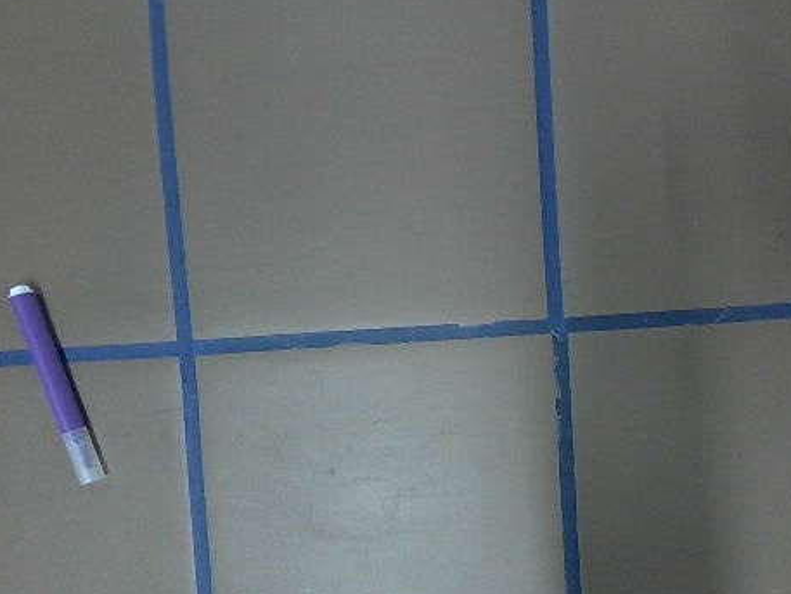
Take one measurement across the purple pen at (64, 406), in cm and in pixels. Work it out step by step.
Actual size ≈ 13.3 cm
Opposite edges: (19, 287), (93, 481)
Apparent size = √((93 - 19)² + (481 - 287)²) = 208 px
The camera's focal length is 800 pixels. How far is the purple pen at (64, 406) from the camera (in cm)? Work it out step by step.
Depth = focal length × actual size / apparent size = 800 × 13.3 / 208 = 51.2 cm
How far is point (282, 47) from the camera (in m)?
0.506
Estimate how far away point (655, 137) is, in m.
0.505
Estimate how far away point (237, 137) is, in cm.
51.1
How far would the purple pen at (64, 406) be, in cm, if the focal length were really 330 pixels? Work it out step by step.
Depth = focal length × actual size / apparent size = 330 × 13.3 / 208 = 21.1 cm
